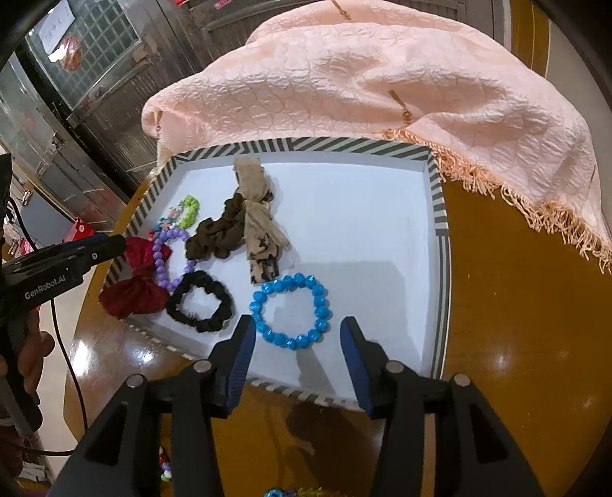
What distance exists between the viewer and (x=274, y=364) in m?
0.168

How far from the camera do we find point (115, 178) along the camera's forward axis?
3.177 feet

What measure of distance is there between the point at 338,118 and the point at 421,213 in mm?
170

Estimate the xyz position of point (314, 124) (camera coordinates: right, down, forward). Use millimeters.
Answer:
(24, -187, 281)

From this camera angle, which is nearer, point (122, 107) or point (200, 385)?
point (200, 385)

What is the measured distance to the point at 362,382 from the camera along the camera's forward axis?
0.077 meters

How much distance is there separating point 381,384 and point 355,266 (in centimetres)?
12.5

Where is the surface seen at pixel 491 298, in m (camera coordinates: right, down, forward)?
(0.167, 0.032, 0.147)

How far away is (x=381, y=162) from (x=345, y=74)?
0.439ft

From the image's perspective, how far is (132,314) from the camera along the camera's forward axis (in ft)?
0.699

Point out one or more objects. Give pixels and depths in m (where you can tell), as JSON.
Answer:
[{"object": "blue bead bracelet", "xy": [291, 312]}, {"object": "black scrunchie", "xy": [199, 302], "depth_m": 0.207}, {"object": "brown wooden table", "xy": [516, 306]}, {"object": "striped tray", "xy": [440, 214], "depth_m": 0.158}]

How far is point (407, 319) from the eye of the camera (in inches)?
6.26

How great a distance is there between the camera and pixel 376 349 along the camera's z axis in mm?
88

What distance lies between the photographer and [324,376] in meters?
0.156

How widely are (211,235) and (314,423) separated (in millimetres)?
186

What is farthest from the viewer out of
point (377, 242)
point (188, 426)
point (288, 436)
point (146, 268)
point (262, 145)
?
point (262, 145)

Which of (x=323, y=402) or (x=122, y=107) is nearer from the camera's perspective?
(x=323, y=402)

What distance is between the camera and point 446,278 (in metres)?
0.134
